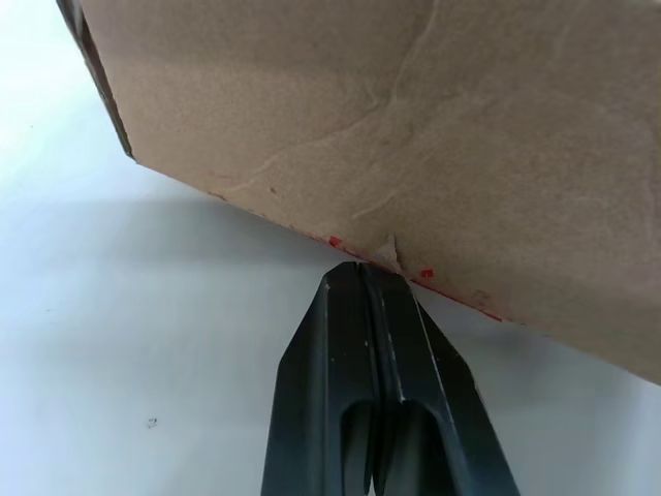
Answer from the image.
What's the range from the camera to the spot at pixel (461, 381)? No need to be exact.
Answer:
It's roughly 61 mm from the lens.
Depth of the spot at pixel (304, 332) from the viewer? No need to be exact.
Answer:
69 mm, roughly.
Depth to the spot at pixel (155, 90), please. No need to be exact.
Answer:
It's about 74 mm away.
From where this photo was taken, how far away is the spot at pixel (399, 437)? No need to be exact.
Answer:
Looks like 60 mm.
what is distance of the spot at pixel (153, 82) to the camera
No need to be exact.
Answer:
Somewhere near 73 mm.
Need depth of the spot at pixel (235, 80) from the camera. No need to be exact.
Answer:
It's about 65 mm away.
